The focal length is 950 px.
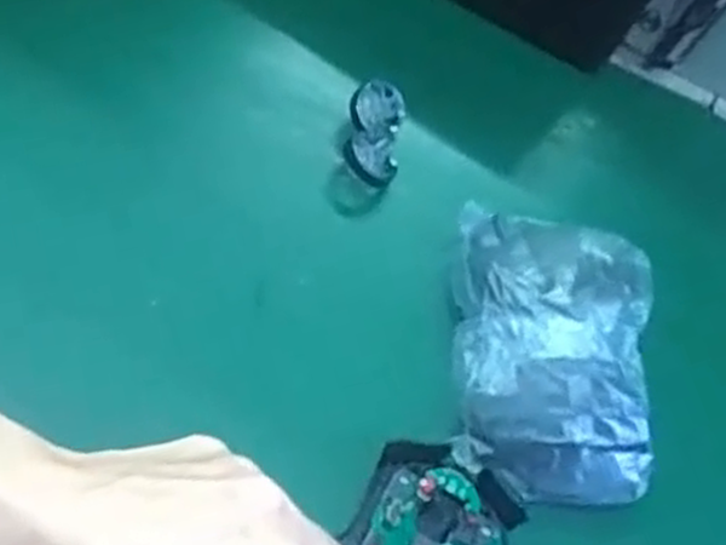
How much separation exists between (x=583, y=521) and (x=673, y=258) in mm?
146

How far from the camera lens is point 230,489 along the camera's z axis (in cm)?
29.4

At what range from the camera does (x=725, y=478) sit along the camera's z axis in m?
0.54

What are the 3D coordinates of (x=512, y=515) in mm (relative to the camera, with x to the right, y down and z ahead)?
(53, 91, 377)

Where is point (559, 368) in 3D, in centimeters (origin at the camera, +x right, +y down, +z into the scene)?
(7.1, 3.6, 38.5)

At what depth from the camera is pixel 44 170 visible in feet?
1.38

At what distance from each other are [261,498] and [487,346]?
0.13 metres

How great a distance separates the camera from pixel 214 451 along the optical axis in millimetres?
313

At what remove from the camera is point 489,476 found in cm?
37.7

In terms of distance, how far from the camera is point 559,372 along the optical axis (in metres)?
0.38

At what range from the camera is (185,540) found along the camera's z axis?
27.8 centimetres

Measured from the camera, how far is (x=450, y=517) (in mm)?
371

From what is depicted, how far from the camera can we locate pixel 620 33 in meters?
0.48

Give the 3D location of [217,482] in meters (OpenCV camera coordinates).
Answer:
(-0.047, 0.066, 0.295)
